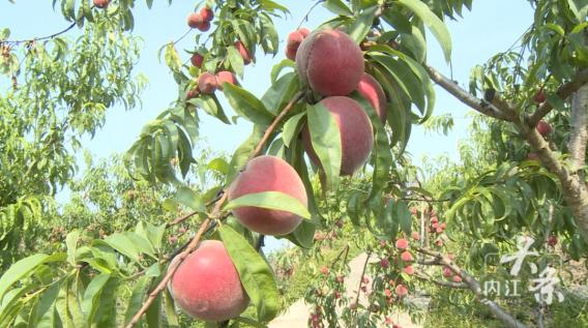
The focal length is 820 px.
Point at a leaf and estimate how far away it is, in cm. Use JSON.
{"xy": [253, 273], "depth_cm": 71.9}
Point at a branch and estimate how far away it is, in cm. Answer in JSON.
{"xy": [209, 218], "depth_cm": 74.3}
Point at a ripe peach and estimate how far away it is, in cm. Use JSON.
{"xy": [209, 284], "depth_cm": 72.5}
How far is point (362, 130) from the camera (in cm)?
79.8
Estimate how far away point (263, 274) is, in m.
0.72
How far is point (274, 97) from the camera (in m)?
0.84
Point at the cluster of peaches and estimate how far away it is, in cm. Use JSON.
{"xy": [271, 173], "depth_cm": 76.0}
